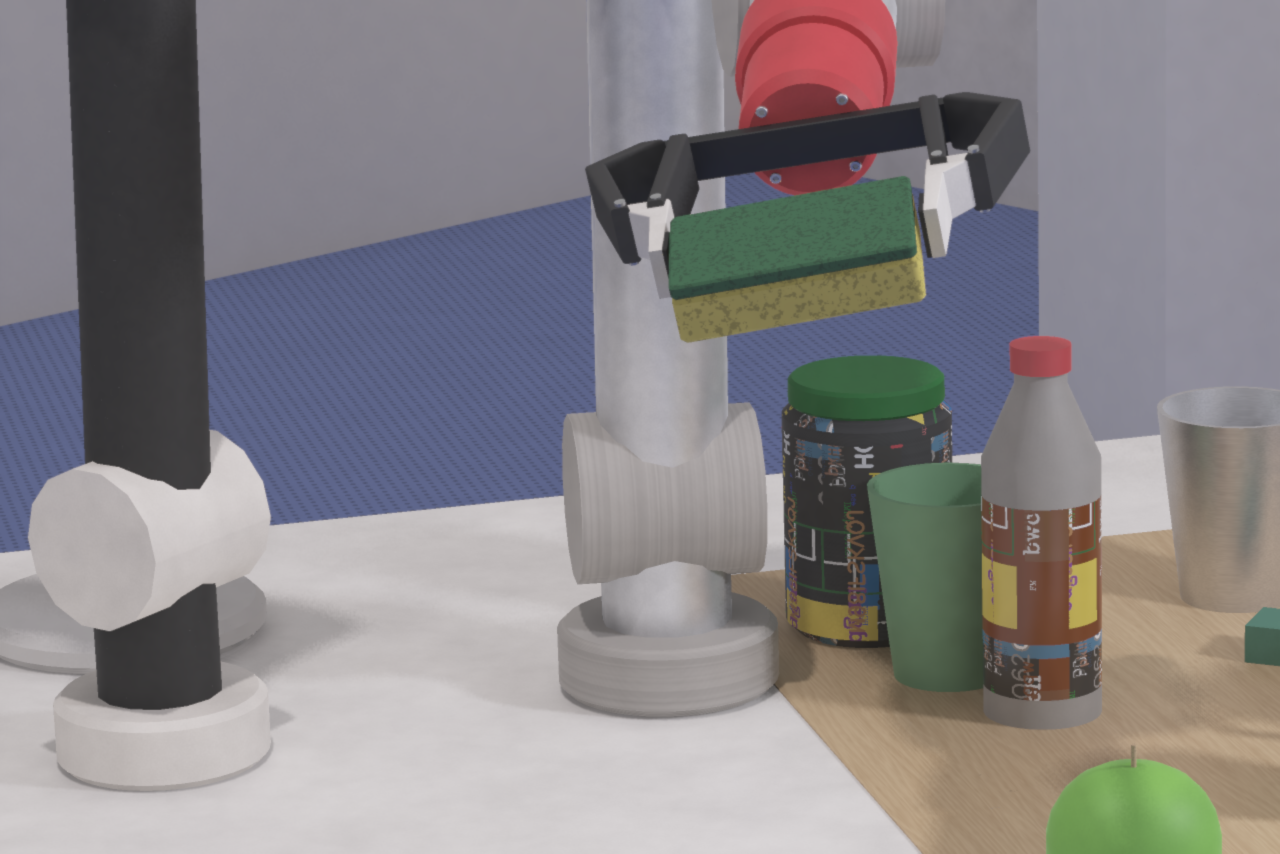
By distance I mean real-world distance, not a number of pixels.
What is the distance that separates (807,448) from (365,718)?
270 mm

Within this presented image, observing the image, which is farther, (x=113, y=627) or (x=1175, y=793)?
(x=113, y=627)

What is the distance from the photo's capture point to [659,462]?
218.1 centimetres

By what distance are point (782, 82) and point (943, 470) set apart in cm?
47.6

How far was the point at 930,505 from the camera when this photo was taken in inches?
86.08

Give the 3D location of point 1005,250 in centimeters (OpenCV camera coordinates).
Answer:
(49.4, -23.8, 592.4)

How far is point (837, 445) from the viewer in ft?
7.416

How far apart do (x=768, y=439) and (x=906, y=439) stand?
278.7cm

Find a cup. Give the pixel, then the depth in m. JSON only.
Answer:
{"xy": [1224, 495], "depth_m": 2.306}

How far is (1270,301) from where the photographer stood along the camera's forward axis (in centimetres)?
471.7

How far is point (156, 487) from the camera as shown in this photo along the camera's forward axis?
82.41 inches

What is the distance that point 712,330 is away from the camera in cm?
171.7

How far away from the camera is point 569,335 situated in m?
5.545

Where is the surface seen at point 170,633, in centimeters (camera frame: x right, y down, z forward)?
(-22.7, 10.0, 211.9)

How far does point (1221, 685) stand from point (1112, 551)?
23.6 centimetres

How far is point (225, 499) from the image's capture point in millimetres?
2121

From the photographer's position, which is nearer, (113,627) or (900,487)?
(113,627)

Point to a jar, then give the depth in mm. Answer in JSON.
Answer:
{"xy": [831, 477], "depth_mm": 2267}

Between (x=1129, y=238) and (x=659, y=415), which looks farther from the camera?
(x=1129, y=238)
